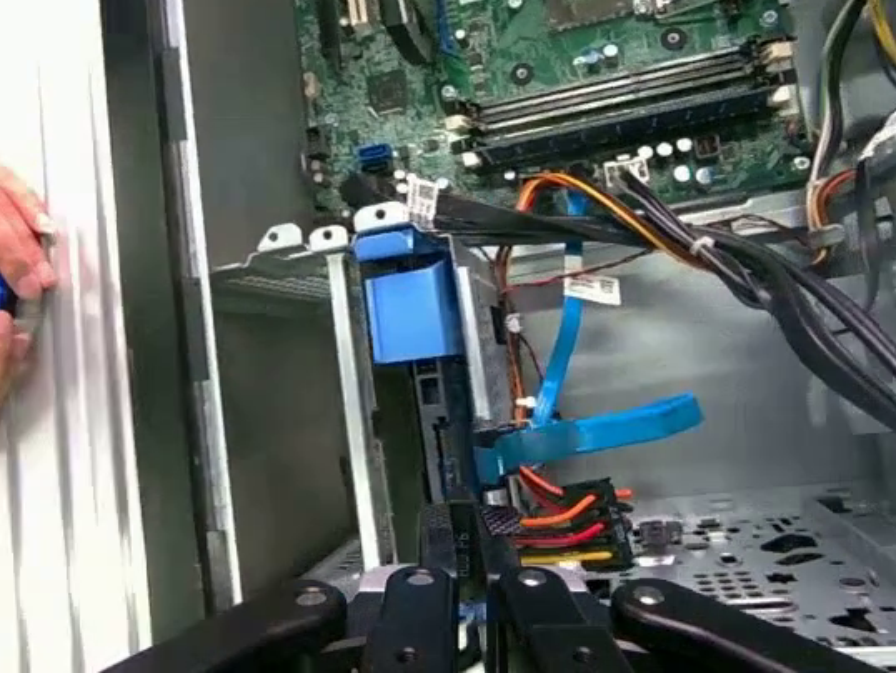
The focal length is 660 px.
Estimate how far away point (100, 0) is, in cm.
21.9
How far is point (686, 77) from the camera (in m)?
0.318
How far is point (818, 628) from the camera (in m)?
0.191
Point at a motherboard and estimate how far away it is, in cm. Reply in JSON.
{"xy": [502, 27], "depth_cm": 35.1}
